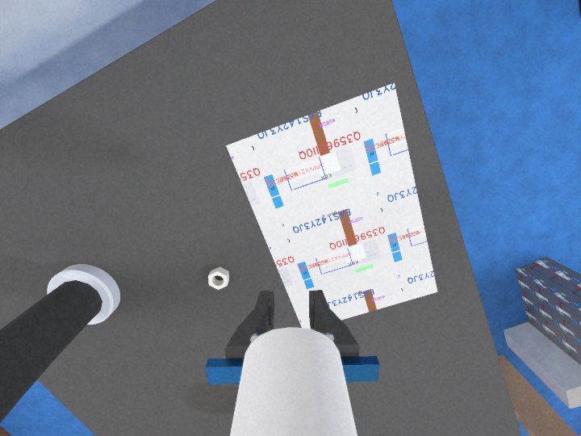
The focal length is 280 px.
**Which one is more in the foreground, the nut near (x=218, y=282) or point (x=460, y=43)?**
the nut near (x=218, y=282)

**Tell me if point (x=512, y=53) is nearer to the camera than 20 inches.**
no

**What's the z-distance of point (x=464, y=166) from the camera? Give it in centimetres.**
about 120.5 centimetres

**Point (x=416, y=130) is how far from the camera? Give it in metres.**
about 0.334 metres

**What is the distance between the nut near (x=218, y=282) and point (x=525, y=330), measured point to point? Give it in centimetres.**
about 176.2 centimetres

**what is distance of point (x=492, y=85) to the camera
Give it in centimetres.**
about 110.1 centimetres

